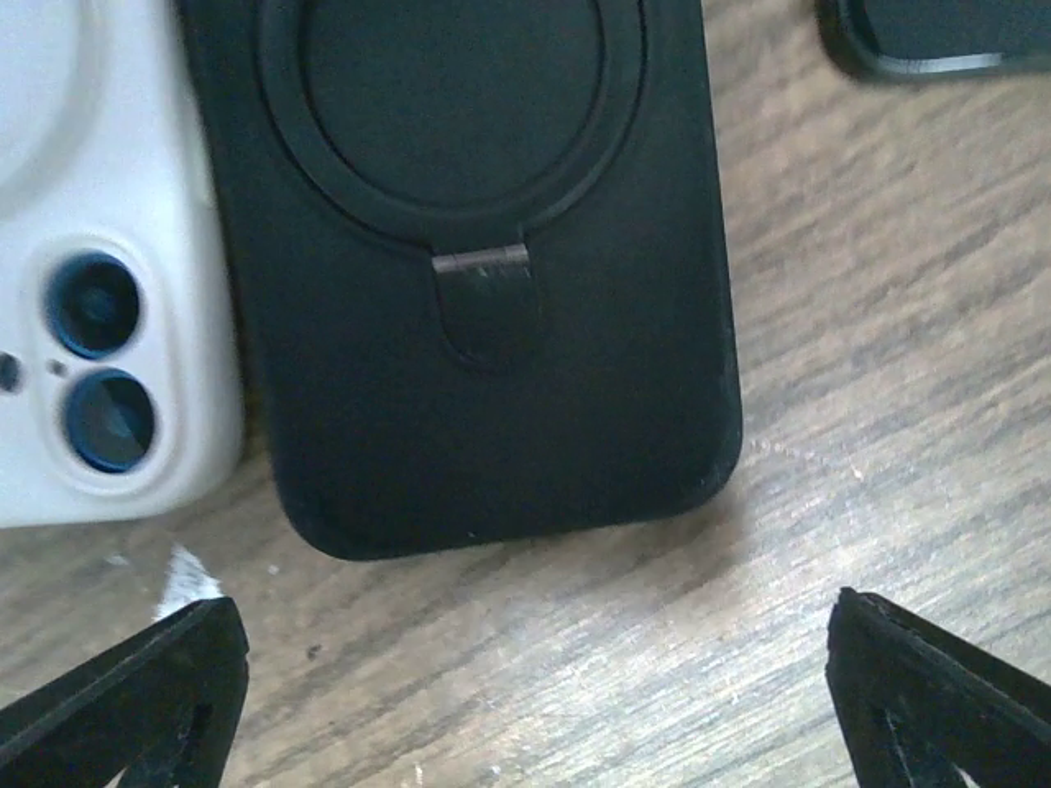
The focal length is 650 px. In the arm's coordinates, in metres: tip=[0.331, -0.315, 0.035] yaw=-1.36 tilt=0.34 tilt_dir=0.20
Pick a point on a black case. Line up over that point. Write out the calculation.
Black case: pixel (468, 187)
Where the gripper would land: (535, 578)
Offset right in the picture ≈ -0.009 m
Offset up in the picture ≈ 0.066 m
Picture right, in the arm's axes = (cos(yaw), sin(yaw)) = (cos(-1.36), sin(-1.36)) = (0.209, -0.978)
Picture up, in the arm's axes = (-sin(yaw), cos(yaw)) = (0.978, 0.209)
Move = offset right × picture right + offset up × picture up = -0.009 × (0.209, -0.978) + 0.066 × (0.978, 0.209) = (0.063, 0.023) m
New position = tip + move = (0.331, -0.315) + (0.063, 0.023) = (0.394, -0.292) m
Length of the move = √(0.063² + 0.023²) = 0.067 m
Lined up already (within 0.02 m)? 0.067 ≥ 0.02, so no
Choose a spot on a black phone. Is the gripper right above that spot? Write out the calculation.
Black phone: pixel (877, 40)
Where the gripper would land: (535, 578)
Offset right in the picture ≈ 0.055 m
Offset up in the picture ≈ 0.089 m
Picture right, in the arm's axes = (cos(yaw), sin(yaw)) = (cos(-1.36), sin(-1.36)) = (0.209, -0.978)
Picture up, in the arm's axes = (-sin(yaw), cos(yaw)) = (0.978, 0.209)
Move = offset right × picture right + offset up × picture up = 0.055 × (0.209, -0.978) + 0.089 × (0.978, 0.209) = (0.099, -0.035) m
New position = tip + move = (0.331, -0.315) + (0.099, -0.035) = (0.430, -0.350) m
Length of the move = √(0.099² + (-0.035)²) = 0.105 m
Lined up (within 0.02 m)? 0.105 ≥ 0.02, so no
